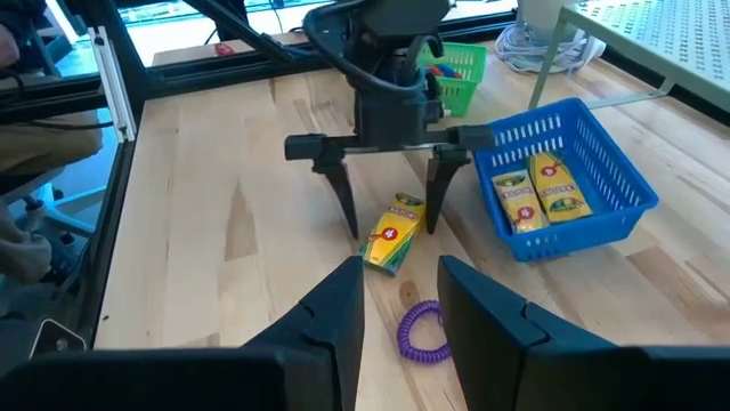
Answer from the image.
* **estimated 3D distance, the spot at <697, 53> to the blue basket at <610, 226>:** 6.8 inches
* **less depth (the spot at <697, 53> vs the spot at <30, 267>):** the spot at <697, 53>
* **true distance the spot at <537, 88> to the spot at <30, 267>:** 52.5 inches
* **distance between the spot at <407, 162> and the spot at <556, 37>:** 8.8 inches
